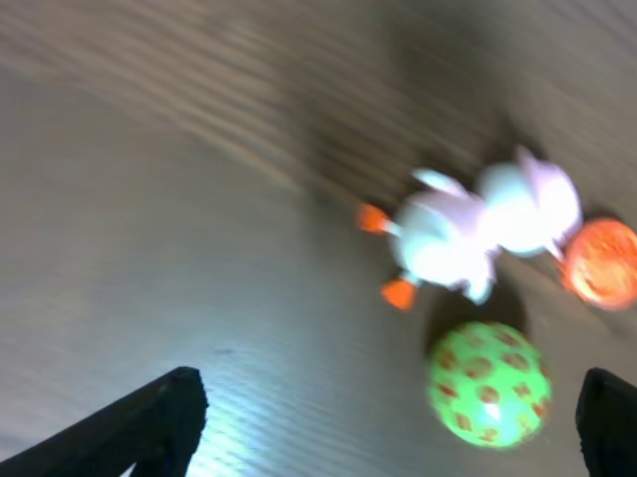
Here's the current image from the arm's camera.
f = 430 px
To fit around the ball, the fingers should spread 0.06 m.
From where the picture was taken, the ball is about 0.21 m away.
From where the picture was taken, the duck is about 0.24 m away.
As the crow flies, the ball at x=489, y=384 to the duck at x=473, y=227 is 0.08 m.
